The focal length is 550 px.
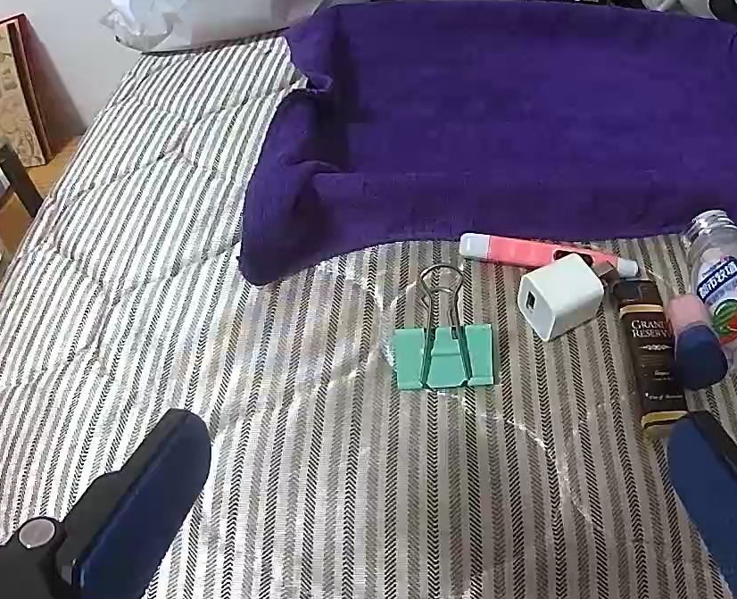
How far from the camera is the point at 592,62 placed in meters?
0.36

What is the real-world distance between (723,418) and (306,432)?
18.5cm

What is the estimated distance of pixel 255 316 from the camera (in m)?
0.27

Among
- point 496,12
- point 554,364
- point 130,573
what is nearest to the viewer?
point 130,573

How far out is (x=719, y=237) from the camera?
0.23m

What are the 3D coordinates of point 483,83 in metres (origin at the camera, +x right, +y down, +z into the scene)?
(0.078, -0.151, 0.356)

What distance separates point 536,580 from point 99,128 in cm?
41.9

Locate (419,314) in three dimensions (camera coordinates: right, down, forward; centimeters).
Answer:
(2.4, 0.7, 25.8)

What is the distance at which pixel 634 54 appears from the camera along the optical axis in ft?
1.19

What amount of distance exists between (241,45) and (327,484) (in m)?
0.38

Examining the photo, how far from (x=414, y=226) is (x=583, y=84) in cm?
18.8

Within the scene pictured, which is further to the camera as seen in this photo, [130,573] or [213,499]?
[213,499]

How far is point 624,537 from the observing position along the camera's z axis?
184 mm

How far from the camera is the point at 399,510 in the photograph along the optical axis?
0.20 m

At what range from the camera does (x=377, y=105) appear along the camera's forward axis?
34.9cm

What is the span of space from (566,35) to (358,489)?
1.180 ft

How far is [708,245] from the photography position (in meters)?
0.23

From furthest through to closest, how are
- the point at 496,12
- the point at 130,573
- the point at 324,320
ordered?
the point at 496,12 > the point at 324,320 > the point at 130,573

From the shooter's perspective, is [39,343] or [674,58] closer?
[39,343]

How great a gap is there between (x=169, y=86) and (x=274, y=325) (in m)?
0.26

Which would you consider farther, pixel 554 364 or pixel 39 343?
pixel 39 343

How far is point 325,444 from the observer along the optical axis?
0.23 m

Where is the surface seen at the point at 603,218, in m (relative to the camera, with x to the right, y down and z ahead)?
(0.120, -0.041, 0.260)
